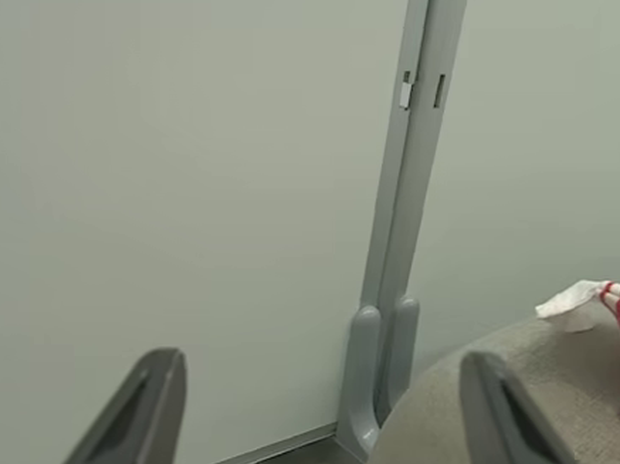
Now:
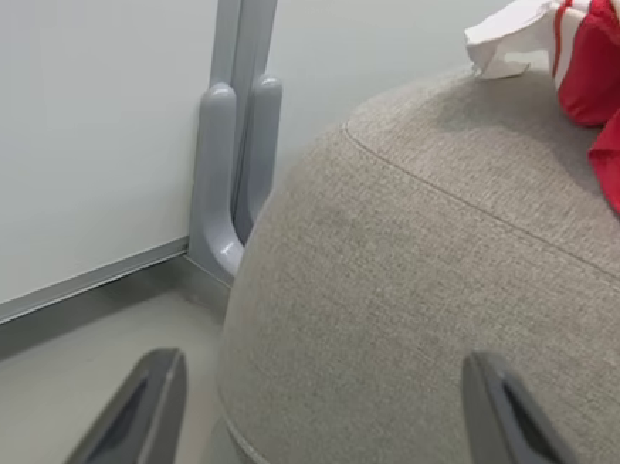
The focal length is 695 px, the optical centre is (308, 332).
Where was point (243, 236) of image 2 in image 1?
[381, 424]
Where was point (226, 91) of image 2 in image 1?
[372, 311]
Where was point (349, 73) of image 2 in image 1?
[480, 288]
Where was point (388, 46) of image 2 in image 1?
[515, 264]
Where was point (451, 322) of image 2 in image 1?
out of view
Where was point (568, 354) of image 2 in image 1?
out of view
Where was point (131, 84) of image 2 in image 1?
[297, 312]
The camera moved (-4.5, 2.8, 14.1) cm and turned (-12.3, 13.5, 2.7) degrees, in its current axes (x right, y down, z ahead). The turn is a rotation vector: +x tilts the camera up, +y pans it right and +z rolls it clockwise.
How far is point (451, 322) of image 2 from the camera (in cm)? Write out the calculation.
Match in image 1: out of view, so can't triangulate
Depth ≈ 32.9 cm
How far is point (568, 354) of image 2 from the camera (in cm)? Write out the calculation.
Match in image 1: out of view, so can't triangulate
Depth ≈ 30.3 cm
